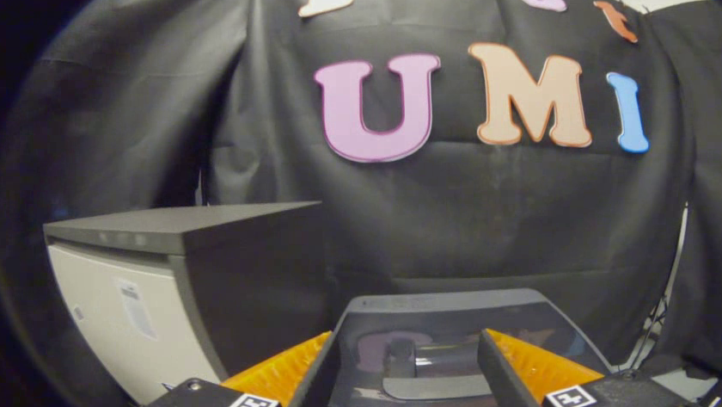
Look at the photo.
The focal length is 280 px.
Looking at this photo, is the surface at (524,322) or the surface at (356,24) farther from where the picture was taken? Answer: surface at (356,24)
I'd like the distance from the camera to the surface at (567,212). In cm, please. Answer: 54.9
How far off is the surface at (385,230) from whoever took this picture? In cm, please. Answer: 64.9
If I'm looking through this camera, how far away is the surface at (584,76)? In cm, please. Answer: 49.7
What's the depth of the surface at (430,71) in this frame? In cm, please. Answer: 58.2
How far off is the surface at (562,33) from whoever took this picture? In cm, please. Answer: 49.5
